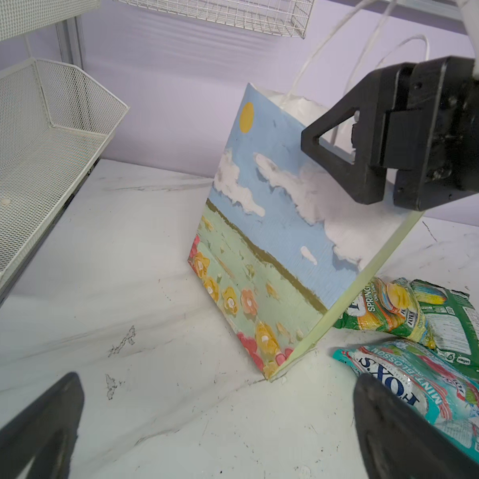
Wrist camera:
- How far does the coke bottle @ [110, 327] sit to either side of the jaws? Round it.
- coke bottle not visible
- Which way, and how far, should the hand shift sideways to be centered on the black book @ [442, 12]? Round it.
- not found
- Does the end effector have to travel left to line up with the green packet @ [383, 306]? True or false?
- false
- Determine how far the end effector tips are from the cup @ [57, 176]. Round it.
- no cup in view
- Find a teal packet and give the pixel.
- [425, 381]
